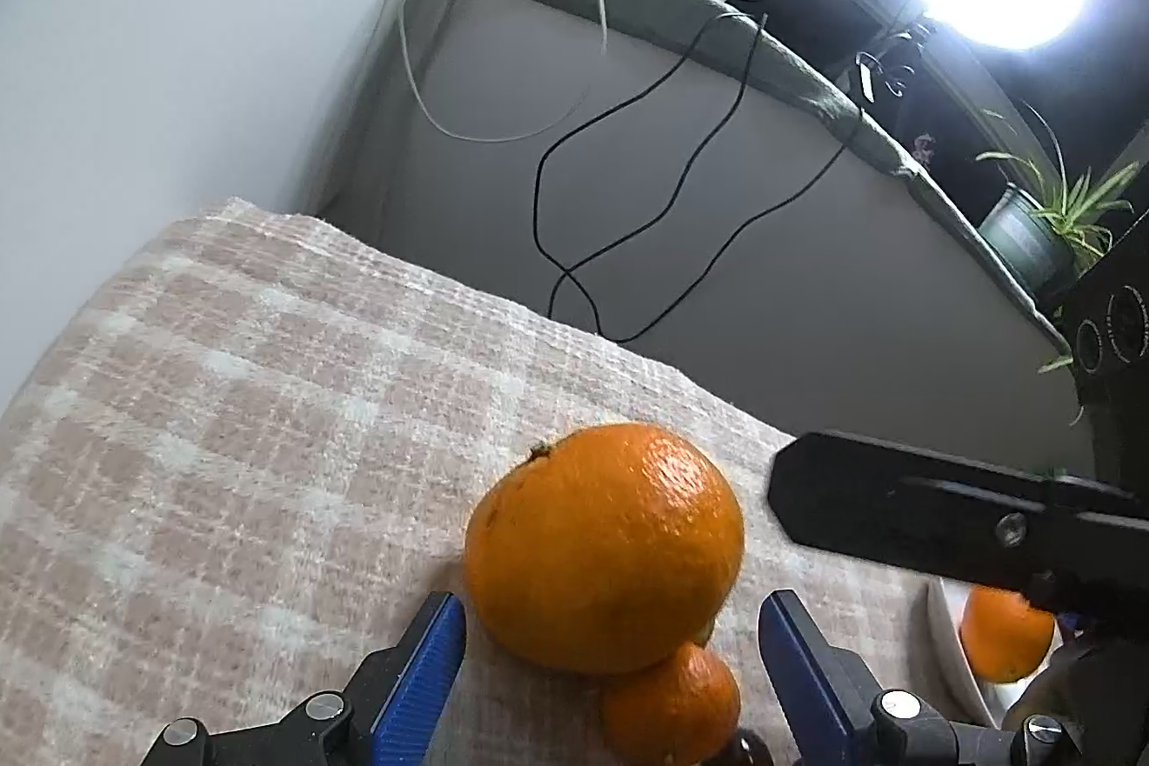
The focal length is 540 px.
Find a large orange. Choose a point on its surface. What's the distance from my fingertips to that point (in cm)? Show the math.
Where the fingertips would meet: at (611, 599), depth ≈ 13.1 cm
Large orange: at (605, 550), depth ≈ 11.0 cm
Forward = object depth − fingertip depth = 11.0 − 13.1 = -2.1 cm
Right of the fingertips ≈ -0.1 cm
Down from the fingertips ≈ -1.6 cm
Distance = √(forward² + right² + down²) = √((-2.1)² + (-0.1)² + (-1.6)²) = 2.6 cm
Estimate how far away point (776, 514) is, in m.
0.081
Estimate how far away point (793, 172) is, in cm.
43.0
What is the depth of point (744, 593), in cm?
20.8
